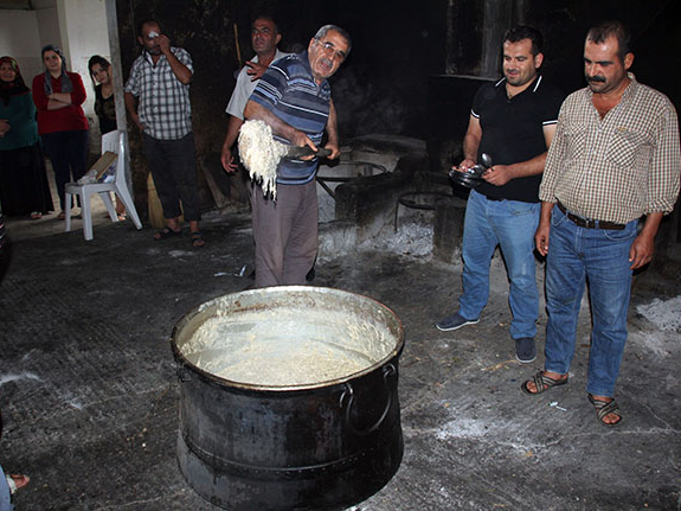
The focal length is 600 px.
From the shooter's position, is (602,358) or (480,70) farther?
(480,70)

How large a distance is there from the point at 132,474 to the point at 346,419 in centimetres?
133

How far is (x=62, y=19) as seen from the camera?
13.3 metres

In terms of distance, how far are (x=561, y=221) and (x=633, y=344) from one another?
1.54m

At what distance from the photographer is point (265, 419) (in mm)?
2612

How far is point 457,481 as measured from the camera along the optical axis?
3125 mm

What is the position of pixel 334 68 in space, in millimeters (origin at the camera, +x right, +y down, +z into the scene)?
(-40, -1263, 4063)

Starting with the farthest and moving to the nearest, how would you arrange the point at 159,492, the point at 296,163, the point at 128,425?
the point at 296,163 → the point at 128,425 → the point at 159,492

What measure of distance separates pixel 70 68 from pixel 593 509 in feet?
45.9

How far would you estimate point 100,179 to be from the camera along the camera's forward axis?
734cm

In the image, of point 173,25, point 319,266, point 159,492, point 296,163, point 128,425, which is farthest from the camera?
point 173,25

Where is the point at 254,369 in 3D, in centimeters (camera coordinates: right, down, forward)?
(-50, 65, 348)

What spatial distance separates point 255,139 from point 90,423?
1.99m

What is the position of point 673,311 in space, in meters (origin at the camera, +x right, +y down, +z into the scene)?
(2.73, 0.46, 4.90)

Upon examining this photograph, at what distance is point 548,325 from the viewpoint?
12.7 feet

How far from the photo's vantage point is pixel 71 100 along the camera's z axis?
8.04 m

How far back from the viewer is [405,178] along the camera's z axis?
696 centimetres

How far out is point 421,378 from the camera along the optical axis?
162 inches

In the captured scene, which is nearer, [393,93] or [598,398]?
[598,398]

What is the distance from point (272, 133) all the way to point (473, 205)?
1567 millimetres

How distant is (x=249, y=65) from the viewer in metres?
5.90

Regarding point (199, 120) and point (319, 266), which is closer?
point (319, 266)

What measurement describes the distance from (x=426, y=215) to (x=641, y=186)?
3804 millimetres
